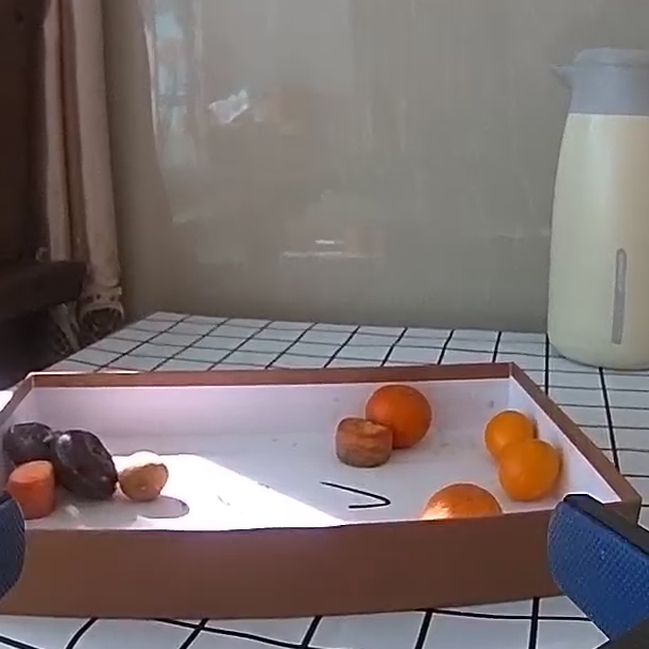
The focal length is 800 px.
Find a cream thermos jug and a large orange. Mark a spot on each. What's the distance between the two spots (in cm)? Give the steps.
Cream thermos jug: pixel (619, 309), depth ≈ 62.3 cm
Large orange: pixel (399, 406), depth ≈ 49.6 cm
Offset across the image ≈ 21.2 cm
Depth offset = 62.3 - 49.6 = 12.7 cm
Total distance = sqrt(offset across the image^2 + depth offset^2) = sqrt(21.2^2 + 12.7^2) = 24.7 cm
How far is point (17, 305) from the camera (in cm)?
74.3
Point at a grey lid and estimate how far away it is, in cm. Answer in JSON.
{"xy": [607, 78], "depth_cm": 60.5}
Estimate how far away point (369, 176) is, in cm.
81.6
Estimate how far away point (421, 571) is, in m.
0.328
